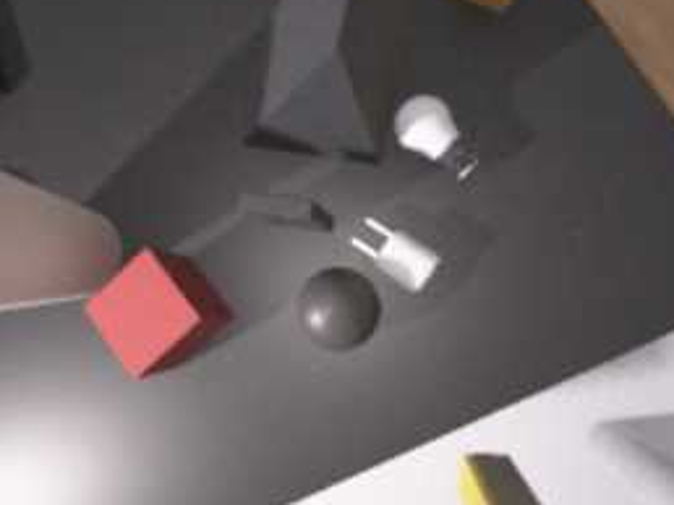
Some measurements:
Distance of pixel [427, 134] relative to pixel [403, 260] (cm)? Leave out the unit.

6

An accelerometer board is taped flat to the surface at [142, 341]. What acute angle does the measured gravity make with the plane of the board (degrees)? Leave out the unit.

90

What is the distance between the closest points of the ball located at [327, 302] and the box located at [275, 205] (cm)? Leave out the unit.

2

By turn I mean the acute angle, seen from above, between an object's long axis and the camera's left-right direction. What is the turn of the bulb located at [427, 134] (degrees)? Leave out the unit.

49

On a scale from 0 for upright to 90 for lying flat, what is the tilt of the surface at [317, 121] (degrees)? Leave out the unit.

0

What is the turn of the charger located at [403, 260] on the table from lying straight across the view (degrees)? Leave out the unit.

36

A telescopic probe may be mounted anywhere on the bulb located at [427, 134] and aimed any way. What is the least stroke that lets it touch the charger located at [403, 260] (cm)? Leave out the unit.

4

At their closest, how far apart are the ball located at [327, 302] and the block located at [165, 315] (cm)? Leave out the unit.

4

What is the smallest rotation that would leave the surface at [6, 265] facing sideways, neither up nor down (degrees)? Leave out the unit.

6

